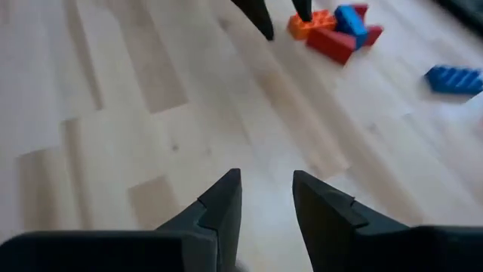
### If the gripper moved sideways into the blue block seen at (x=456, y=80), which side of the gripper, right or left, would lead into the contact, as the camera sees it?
Right.

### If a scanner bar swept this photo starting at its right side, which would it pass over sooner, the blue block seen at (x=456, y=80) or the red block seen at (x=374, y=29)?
The blue block.

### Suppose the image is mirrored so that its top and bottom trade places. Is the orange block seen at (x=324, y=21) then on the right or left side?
Right.

